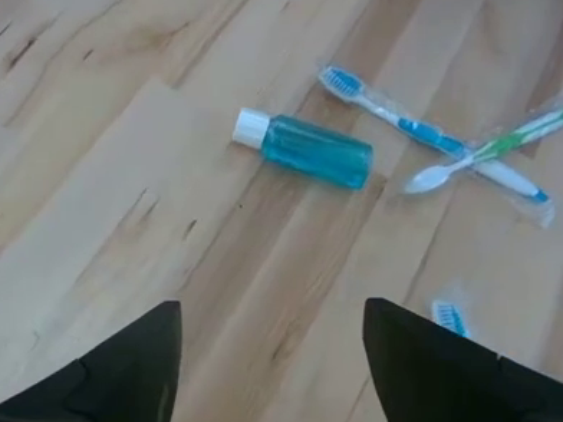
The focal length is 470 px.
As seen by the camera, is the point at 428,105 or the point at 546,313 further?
the point at 428,105

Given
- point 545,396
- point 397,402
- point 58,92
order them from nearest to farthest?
1. point 545,396
2. point 397,402
3. point 58,92

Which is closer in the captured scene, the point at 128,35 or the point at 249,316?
the point at 249,316

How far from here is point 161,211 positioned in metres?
0.284

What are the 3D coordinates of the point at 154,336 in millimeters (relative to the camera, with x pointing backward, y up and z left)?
(-80, -22, 23)

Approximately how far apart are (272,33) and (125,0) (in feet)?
0.358

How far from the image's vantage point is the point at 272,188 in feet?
1.006

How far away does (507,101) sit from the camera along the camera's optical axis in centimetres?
37.9

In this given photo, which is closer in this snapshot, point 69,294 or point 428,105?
point 69,294

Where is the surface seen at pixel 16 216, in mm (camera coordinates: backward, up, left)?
(-262, -3, 158)

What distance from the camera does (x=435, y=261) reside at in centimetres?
31.5

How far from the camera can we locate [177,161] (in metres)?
0.298

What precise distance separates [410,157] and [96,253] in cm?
22.1

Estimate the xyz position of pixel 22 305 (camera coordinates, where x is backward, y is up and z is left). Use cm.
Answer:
(-24.5, -5.3, 14.6)

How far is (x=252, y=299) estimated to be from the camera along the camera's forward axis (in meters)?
0.278

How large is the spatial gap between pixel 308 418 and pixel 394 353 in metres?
0.192

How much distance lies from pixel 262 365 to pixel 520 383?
21.2 centimetres

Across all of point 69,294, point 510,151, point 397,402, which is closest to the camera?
point 397,402

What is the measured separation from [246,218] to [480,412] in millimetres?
234

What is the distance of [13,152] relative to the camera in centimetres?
27.5

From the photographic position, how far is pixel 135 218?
0.913ft

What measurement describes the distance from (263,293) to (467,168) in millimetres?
174

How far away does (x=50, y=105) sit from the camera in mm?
291
